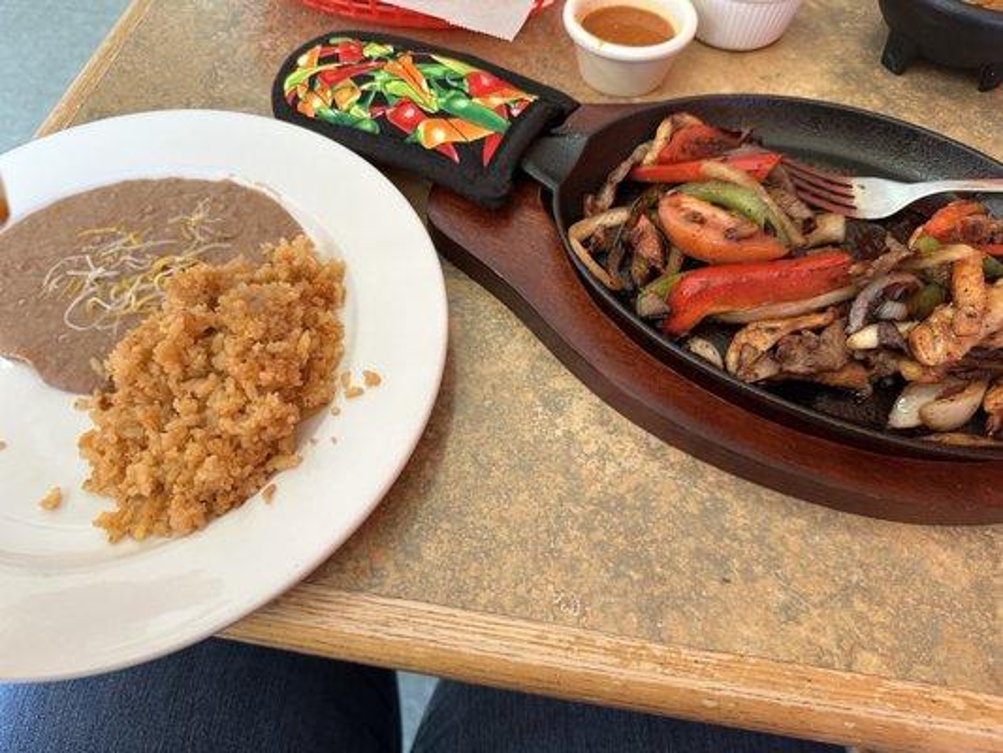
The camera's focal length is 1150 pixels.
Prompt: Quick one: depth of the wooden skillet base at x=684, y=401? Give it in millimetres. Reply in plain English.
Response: 494 mm from the camera.

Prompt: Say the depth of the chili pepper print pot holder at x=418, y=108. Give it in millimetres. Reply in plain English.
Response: Somewhere near 579 mm.

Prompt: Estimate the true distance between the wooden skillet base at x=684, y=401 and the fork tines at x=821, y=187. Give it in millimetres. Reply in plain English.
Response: Around 142 mm.

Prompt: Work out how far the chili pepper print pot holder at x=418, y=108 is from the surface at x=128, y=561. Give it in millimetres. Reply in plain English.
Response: Looks like 266 mm.

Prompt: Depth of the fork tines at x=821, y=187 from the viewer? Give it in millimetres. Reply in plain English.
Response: About 556 mm.

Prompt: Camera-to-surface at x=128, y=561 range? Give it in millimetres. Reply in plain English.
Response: It's roughly 450 mm from the lens.

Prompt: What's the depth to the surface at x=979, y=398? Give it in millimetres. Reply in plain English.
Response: It's about 478 mm away.

